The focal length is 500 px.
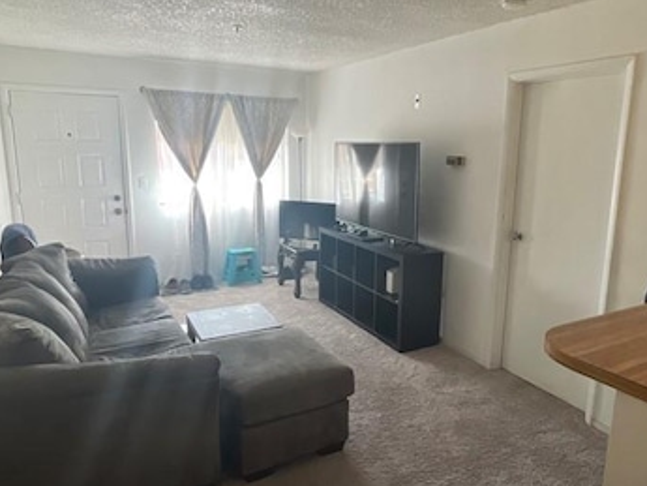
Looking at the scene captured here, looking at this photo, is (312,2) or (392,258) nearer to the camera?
(312,2)

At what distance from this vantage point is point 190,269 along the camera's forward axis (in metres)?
5.64

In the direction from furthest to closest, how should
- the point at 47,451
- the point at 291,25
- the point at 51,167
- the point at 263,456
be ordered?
the point at 51,167 > the point at 291,25 > the point at 263,456 > the point at 47,451

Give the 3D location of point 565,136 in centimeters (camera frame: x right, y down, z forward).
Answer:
(146, -64, 283)

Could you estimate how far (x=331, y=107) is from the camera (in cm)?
538

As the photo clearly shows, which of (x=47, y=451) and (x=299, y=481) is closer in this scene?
(x=47, y=451)

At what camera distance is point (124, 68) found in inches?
200

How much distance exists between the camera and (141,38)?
13.3ft

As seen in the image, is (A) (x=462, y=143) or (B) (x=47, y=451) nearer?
(B) (x=47, y=451)

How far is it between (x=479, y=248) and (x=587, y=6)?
1628mm

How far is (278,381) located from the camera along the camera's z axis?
2.36 m

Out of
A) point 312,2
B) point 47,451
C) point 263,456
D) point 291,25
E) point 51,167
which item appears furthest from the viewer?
point 51,167

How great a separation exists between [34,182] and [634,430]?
5275 millimetres

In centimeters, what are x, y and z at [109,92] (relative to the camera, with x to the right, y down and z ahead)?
(-205, -147, 506)

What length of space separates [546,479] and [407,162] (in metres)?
2.32

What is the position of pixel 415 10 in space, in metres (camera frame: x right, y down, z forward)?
(0.56, -1.39, 2.91)

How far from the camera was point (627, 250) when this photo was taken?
8.02ft

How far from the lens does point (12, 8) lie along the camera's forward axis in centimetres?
332

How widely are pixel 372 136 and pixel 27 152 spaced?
3.20m

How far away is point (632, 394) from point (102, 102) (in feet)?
17.1

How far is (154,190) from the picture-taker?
5388 millimetres

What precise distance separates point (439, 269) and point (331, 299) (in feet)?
4.56

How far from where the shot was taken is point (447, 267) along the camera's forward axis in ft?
12.5
